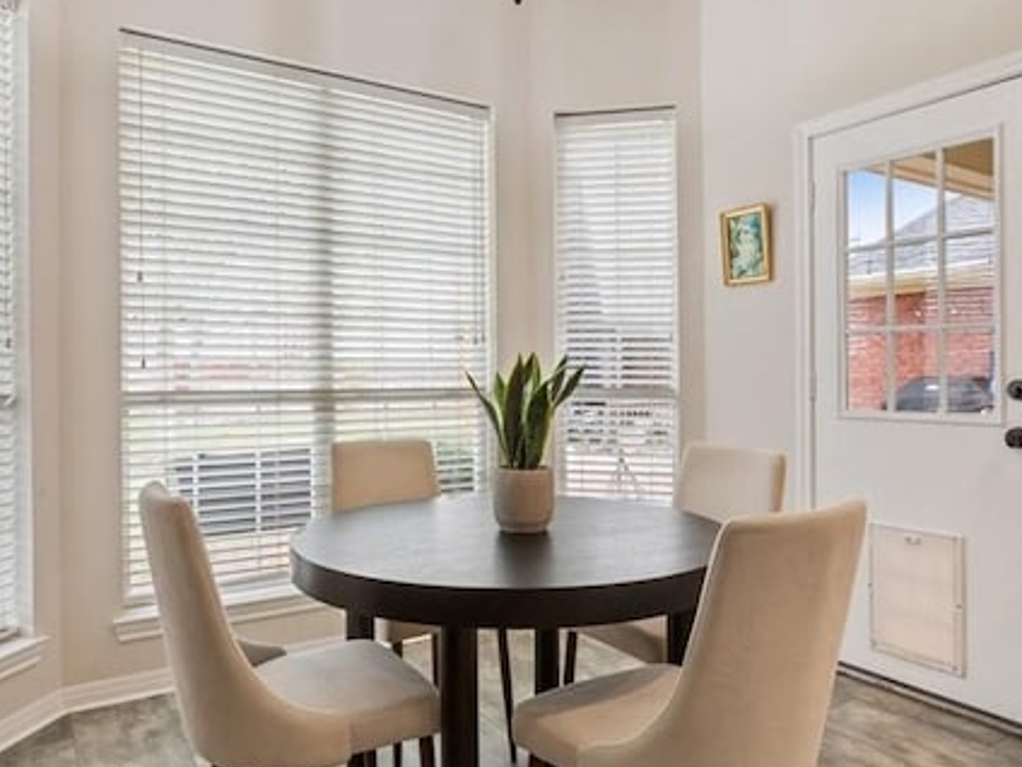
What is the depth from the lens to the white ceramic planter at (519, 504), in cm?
198.3
